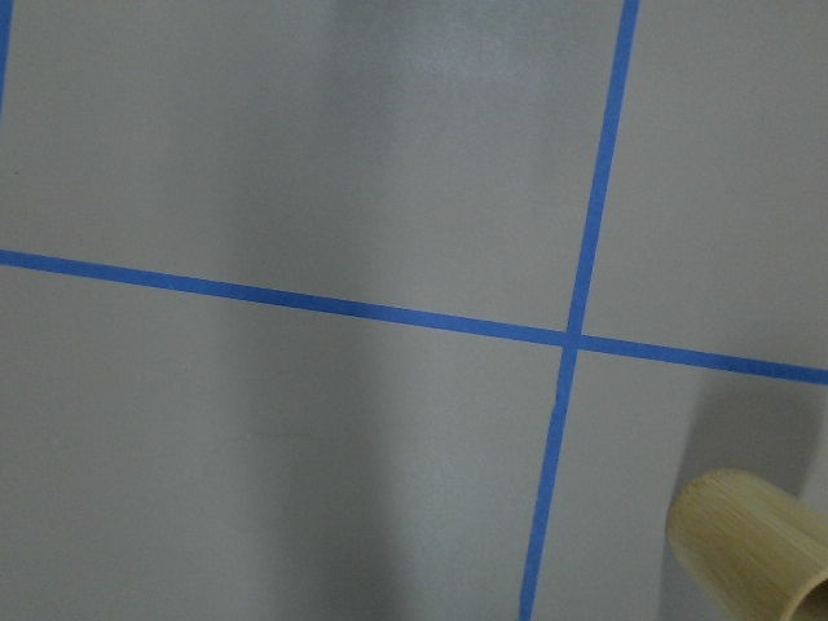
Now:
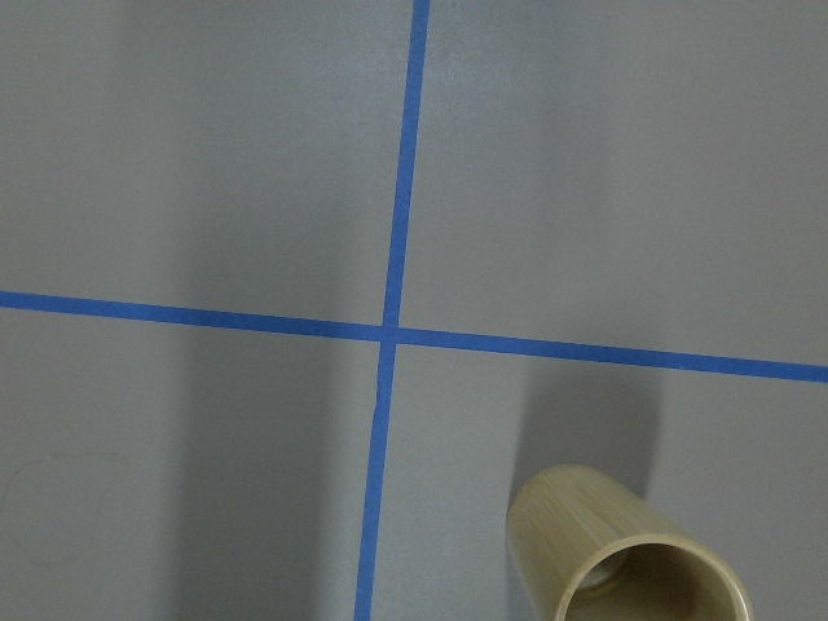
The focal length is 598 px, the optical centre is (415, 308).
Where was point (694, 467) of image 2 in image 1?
out of view
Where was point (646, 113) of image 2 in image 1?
out of view
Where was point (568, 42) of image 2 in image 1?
[767, 66]
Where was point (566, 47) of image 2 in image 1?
[764, 71]
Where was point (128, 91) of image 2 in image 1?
[336, 92]
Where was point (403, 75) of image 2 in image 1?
[603, 91]
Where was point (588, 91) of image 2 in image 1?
[781, 116]
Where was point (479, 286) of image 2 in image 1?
[660, 300]
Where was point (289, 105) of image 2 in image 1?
[491, 115]
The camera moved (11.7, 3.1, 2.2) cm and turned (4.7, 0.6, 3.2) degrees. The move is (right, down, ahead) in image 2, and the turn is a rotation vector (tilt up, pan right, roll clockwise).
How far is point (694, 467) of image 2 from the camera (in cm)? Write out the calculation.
In image 1: out of view, so can't triangulate
Depth by eye ≈ 37.1 cm
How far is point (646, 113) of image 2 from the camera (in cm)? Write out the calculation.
In image 1: out of view, so can't triangulate
Depth by eye ≈ 37.4 cm
